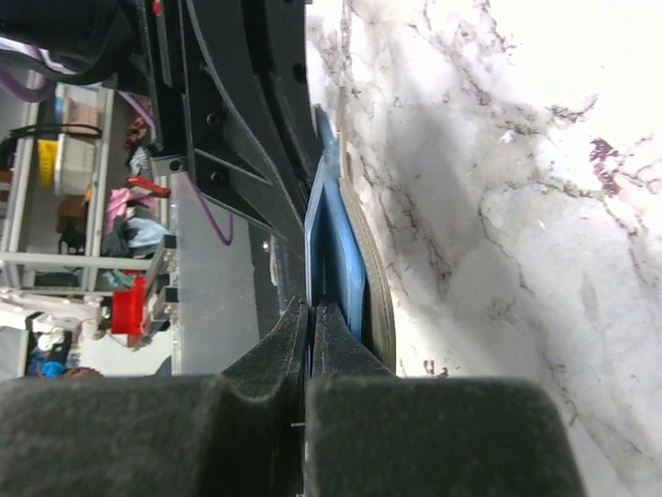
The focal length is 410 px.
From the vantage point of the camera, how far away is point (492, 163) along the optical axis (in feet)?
0.681

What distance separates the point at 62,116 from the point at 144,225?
0.752 meters

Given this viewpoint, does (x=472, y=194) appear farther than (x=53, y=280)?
No

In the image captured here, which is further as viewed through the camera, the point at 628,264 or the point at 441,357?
the point at 441,357

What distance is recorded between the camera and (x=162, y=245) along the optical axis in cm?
84.5

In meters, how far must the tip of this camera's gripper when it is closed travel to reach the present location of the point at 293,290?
0.241

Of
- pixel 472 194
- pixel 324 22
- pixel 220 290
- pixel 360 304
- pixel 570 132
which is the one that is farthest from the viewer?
pixel 220 290

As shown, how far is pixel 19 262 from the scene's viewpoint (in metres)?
1.737

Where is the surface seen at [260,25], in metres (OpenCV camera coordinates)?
(-0.031, -0.096, 0.170)

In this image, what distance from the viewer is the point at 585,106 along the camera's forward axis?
170 millimetres

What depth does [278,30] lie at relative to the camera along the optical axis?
0.562 ft

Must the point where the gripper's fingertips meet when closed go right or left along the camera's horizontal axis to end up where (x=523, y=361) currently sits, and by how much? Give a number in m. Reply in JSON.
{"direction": "right", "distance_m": 0.094}

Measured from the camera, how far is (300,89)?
0.180m

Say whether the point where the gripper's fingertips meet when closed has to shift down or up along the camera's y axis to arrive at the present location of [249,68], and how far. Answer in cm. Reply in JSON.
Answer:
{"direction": "up", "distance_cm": 9.5}

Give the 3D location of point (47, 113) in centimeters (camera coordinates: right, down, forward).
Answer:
(-151.8, -72.9, 211.5)

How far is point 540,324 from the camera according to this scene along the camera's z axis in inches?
7.12

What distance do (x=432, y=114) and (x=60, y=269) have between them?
2.474 metres

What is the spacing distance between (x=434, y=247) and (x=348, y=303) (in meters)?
0.127

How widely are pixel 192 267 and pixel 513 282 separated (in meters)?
0.629

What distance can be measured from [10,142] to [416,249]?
2438 mm

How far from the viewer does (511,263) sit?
195 millimetres

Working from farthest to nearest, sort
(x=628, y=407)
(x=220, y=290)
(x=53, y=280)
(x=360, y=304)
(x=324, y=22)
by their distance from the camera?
(x=53, y=280)
(x=220, y=290)
(x=324, y=22)
(x=628, y=407)
(x=360, y=304)

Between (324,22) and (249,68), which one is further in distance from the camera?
(324,22)

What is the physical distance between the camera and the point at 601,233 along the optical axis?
0.162m

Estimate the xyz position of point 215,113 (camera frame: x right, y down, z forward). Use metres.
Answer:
(-0.056, -0.065, 0.189)

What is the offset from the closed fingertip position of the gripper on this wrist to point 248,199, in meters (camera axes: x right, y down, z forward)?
(-0.036, -0.045, 0.051)

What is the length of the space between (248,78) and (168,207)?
2190mm
